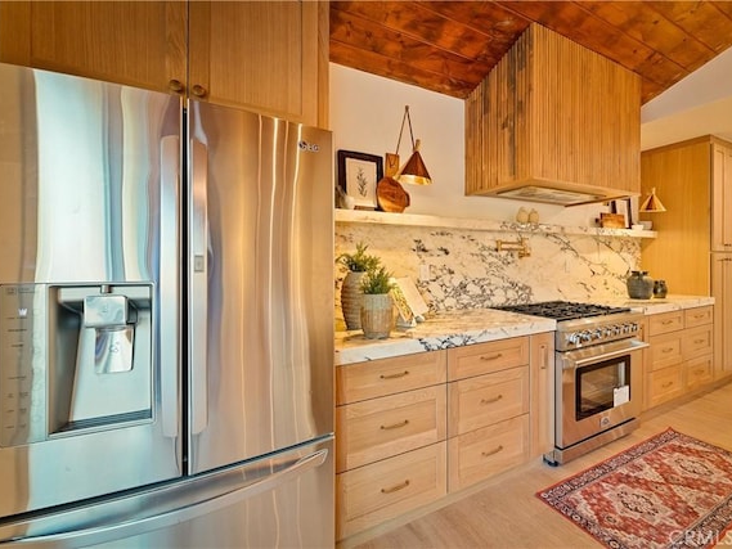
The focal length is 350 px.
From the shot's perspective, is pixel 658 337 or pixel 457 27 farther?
pixel 658 337

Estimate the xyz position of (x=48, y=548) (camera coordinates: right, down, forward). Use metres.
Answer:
(-0.81, 0.71, 0.94)

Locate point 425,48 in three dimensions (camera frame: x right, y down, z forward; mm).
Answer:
(369, -1387, 2118)

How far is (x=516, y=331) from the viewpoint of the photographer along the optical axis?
1894 mm

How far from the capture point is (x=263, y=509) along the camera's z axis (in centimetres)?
119

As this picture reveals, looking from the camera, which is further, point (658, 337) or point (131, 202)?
point (658, 337)

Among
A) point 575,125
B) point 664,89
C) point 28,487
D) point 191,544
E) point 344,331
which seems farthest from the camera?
point 664,89

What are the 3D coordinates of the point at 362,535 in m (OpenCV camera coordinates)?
(-0.01, 1.19, 1.59)

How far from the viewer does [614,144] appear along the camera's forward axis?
247 centimetres

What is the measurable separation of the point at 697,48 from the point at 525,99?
1550 mm

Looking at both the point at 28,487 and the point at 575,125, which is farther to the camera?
the point at 575,125

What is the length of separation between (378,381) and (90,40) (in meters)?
1.56

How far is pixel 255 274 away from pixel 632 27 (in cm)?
288

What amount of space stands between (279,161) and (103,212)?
51cm

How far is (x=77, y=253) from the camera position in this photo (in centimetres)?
94

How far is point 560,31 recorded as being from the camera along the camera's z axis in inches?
85.6

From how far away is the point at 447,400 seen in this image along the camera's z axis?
1.70 meters

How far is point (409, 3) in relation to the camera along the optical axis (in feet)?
6.08

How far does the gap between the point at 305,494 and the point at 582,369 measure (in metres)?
1.78

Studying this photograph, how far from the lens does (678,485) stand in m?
1.86

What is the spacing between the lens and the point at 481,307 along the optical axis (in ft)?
8.32

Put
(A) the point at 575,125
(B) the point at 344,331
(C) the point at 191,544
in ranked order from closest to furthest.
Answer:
(C) the point at 191,544
(B) the point at 344,331
(A) the point at 575,125

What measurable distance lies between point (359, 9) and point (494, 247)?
1750 mm
